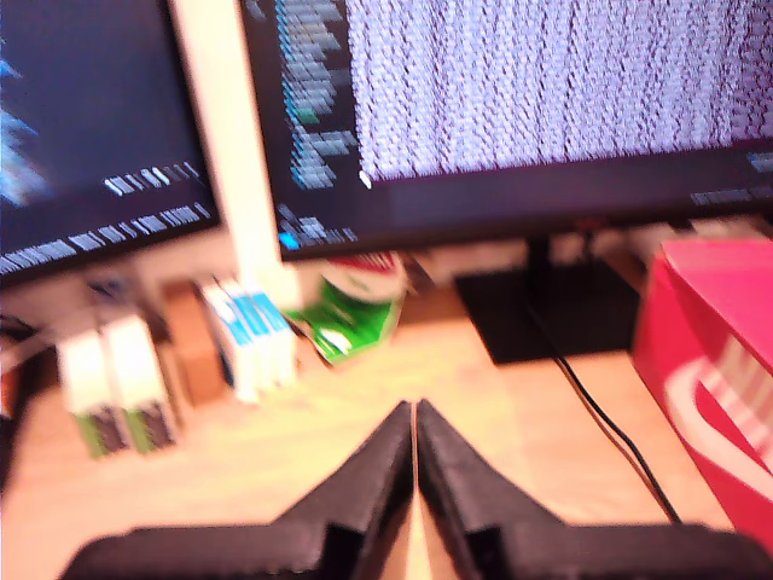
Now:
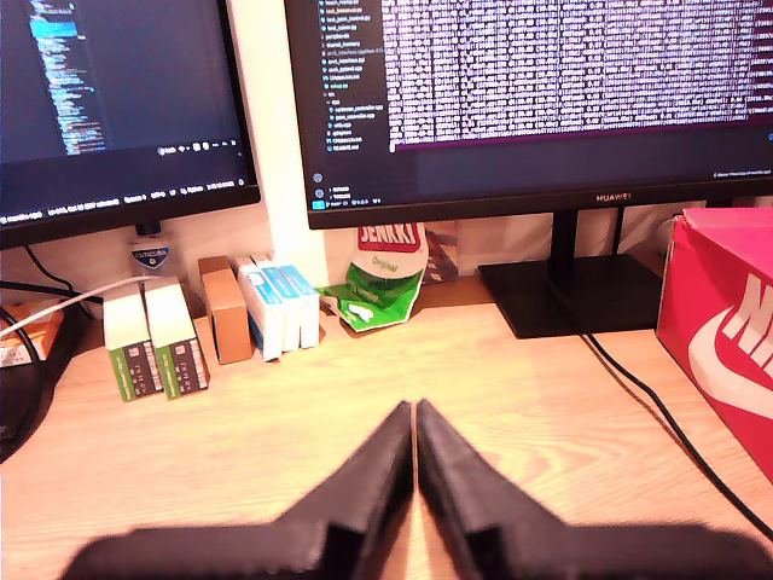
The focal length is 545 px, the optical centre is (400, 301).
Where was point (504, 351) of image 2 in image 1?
[482, 383]
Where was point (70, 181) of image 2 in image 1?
[13, 226]
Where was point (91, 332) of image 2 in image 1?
[50, 368]
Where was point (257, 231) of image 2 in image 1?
[221, 248]
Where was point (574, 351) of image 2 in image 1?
[553, 385]
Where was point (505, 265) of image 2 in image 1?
[481, 277]
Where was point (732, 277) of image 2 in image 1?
[713, 331]
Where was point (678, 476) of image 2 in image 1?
hidden
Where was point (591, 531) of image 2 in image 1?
on the gripper
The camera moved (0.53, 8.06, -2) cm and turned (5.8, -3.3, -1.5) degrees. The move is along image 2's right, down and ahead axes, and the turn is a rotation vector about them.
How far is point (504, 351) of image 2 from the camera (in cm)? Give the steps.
Match in image 1: (482, 383)
Lens distortion: small
With the camera's turn undone = (482, 383) rotated by (-5.8, 3.3, 1.5) degrees = (514, 444)
Disparity in y = 444 - 351 = 93 px
Pixels from centre = 444 - 301 = 143 px
Depth = (focal length * move down - pixels from centre * move ahead) / disparity = (545 * 8.06 - 143 * (-2)) / 93 = (4392.7 - (-286)) / 93 = 4678.7 / 93 = 50.3 cm
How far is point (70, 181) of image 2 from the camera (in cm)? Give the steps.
Match in image 1: (13, 226)
Lens distortion: small
With the camera's turn undone = (13, 226) rotated by (-5.8, 3.3, 1.5) degrees = (63, 274)
Disparity in y = 274 - 181 = 93 px
Pixels from centre = 274 - 301 = -27 px
Depth = (focal length * move down - pixels from centre * move ahead) / disparity = (545 * 8.06 - (-27) * (-2)) / 93 = (4392.7 - 54) / 93 = 4338.7 / 93 = 46.7 cm
